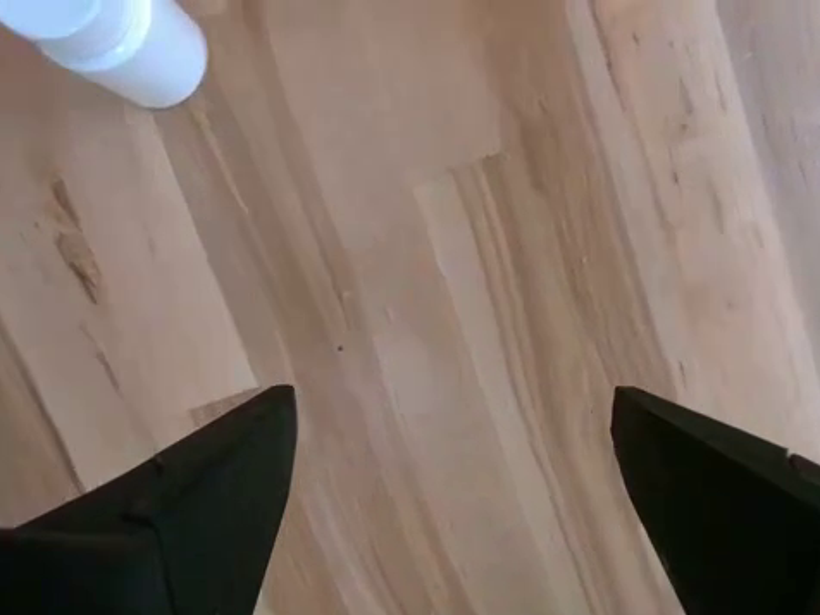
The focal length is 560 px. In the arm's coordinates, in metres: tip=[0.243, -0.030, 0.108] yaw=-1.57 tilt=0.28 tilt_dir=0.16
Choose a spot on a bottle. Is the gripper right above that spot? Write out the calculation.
Bottle: pixel (130, 43)
Where the gripper would land: (448, 332)
Offset right in the picture ≈ -0.098 m
Offset up in the picture ≈ 0.093 m
Picture right, in the arm's axes = (cos(yaw), sin(yaw)) = (cos(-1.57), sin(-1.57)) = (0.001, -1.000)
Picture up, in the arm's axes = (-sin(yaw), cos(yaw)) = (1.000, 0.001)
Move = offset right × picture right + offset up × picture up = -0.098 × (0.001, -1.000) + 0.093 × (1.000, 0.001) = (0.093, 0.098) m
Target = tip + move = (0.243, -0.030) + (0.093, 0.098) = (0.336, 0.068) m
Length of the move = √(0.093² + 0.098²) = 0.135 m
Lined up (within 0.02 m)? 0.135 ≥ 0.02, so no
